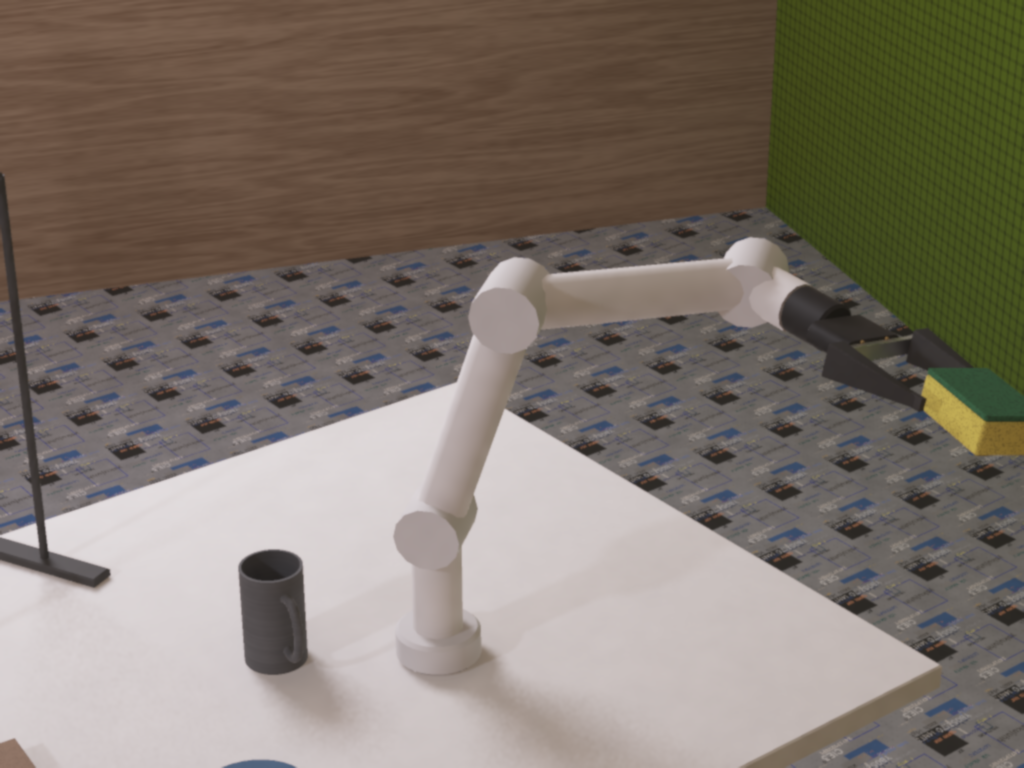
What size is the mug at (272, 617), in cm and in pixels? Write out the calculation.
True size ≈ 12.9 cm
Endpoints: (269, 549), (276, 674)
Size in pixels = sqrt((276 - 269)^2 + (674 - 549)^2) = 125 px
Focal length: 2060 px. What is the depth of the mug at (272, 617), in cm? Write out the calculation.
Distance from the camera = focal length * true size / size in pixels = 2060 * 12.9 / 125 = 212.6 cm
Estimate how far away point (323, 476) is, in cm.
251.7
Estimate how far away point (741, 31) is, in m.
5.64
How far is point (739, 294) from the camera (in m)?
2.06
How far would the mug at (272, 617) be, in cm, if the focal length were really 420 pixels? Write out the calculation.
Distance from the camera = focal length * true size / size in pixels = 420 * 12.9 / 125 = 43.3 cm
